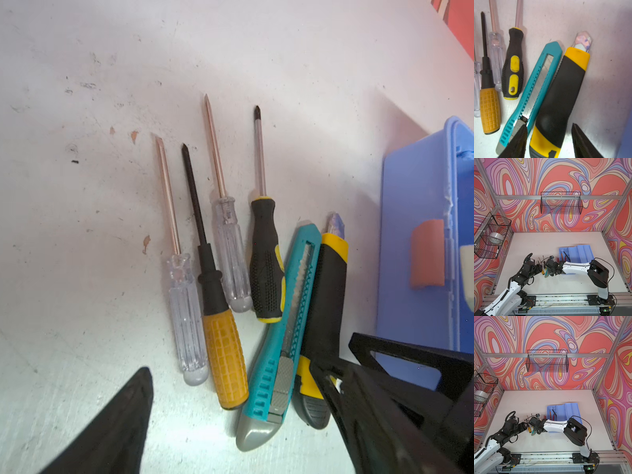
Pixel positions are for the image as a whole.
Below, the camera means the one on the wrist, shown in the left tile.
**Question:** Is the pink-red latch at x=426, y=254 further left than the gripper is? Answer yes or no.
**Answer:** no

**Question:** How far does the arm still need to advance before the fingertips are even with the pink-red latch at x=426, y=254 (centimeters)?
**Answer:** 11.5

